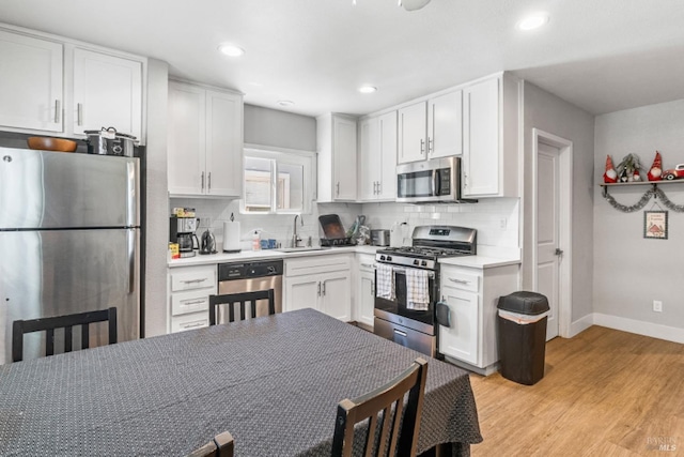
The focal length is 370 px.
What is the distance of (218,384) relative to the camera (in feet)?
3.85

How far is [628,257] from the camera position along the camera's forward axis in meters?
4.13

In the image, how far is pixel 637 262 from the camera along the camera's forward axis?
4.07 metres

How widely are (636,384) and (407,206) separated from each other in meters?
2.59

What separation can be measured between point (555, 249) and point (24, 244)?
4485 millimetres

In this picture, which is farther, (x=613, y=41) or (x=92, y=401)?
(x=613, y=41)

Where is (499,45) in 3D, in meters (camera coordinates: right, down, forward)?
(1.11, -1.29, 2.58)

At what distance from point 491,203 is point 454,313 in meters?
1.16

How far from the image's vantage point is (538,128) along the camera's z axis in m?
3.43

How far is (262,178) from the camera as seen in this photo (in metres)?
4.20

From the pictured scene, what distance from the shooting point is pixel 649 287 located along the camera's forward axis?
399 cm

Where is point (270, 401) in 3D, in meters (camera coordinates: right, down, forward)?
(-0.21, 0.51, 1.07)

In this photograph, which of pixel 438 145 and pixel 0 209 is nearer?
pixel 0 209

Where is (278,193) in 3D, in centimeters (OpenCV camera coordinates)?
(-75, -41, 429)

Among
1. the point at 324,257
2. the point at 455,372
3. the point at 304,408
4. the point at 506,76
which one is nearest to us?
the point at 304,408

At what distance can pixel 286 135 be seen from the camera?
431cm

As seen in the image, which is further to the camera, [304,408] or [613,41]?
[613,41]

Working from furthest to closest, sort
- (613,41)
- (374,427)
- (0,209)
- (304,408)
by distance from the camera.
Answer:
(613,41) > (0,209) > (304,408) > (374,427)

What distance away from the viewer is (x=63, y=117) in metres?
2.51

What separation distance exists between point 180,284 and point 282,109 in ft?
7.53

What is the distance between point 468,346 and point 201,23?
3043mm

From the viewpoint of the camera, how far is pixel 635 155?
4.03m

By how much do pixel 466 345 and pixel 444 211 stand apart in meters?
1.48
